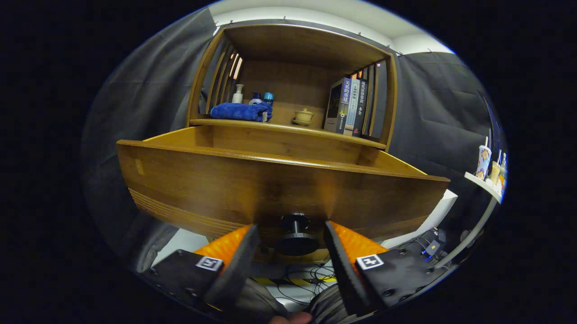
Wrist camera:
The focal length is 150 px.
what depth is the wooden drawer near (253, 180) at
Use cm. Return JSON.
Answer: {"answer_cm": 12.1}
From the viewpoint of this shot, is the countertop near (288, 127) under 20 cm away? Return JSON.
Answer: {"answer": false}
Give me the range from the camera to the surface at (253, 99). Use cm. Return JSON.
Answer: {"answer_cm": 58.3}
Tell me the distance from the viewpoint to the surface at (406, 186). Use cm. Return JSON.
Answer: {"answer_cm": 13.1}
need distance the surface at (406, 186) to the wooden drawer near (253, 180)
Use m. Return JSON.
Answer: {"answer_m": 0.165}
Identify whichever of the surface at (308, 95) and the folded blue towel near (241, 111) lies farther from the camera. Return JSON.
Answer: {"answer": "surface at (308, 95)"}
